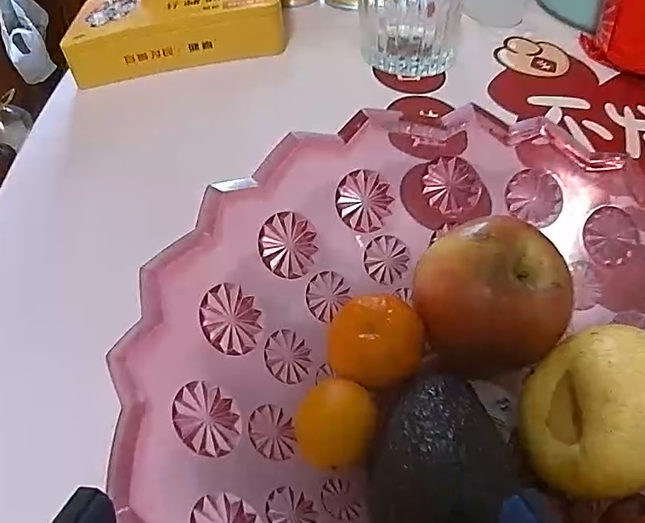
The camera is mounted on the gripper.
In this picture, how far from the camera is the yellow box at (178, 25)? I need it in inches.
14.8
For this photo, is the red apple at (492, 293) or the yellow pear at (602, 420) closer to the camera?
yellow pear
From the viewpoint of this shot, is the dark avocado at (437, 475) under 10 in away?
yes
Depth to the spot at (2, 15), please. I need it in inches.
50.0
How far off is the spot at (383, 76) from whoever took this picture? I need it in inches.
15.0
Quick one: depth of the spot at (155, 278)? I need it in inches.
7.5
